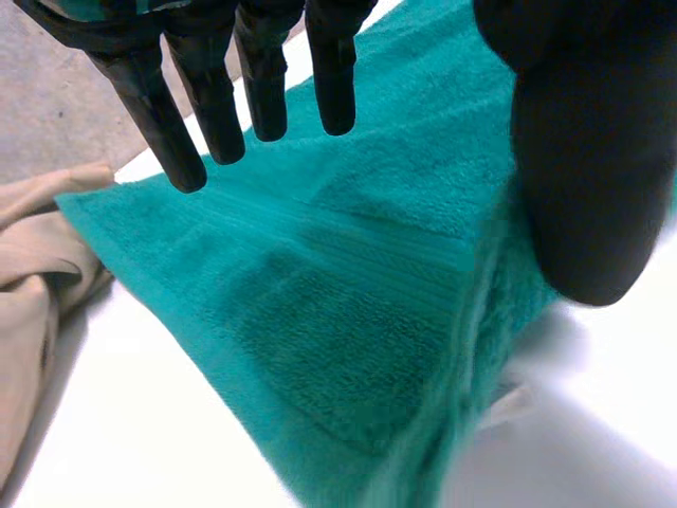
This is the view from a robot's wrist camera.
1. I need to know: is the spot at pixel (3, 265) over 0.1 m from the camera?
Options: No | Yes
Yes
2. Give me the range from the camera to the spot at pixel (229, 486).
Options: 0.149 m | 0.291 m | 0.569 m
0.149 m
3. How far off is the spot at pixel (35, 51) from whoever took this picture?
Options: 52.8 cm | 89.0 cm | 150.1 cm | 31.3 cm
52.8 cm
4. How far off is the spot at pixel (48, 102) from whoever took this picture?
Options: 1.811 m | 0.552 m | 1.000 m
0.552 m
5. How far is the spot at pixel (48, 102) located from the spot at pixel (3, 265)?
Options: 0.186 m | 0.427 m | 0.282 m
0.427 m
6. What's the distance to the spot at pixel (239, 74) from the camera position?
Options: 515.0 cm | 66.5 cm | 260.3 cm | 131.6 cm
66.5 cm
